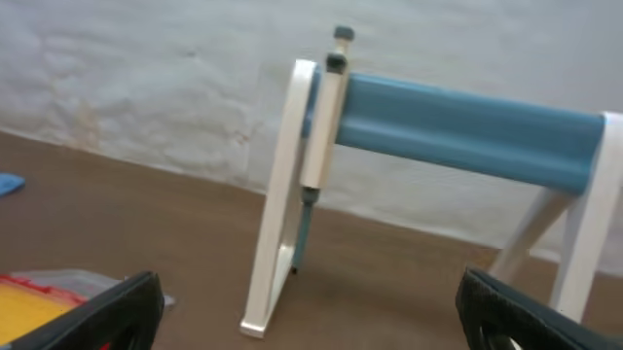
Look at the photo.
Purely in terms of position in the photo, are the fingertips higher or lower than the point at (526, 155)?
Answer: lower
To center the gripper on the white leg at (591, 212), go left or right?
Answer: right
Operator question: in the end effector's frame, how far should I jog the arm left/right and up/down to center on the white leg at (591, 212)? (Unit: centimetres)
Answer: right: 24.1 cm; down: 8.3 cm
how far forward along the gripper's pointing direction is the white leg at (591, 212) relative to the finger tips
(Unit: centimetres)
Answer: 15.8 cm
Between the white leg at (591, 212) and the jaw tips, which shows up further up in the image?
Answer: the white leg at (591, 212)
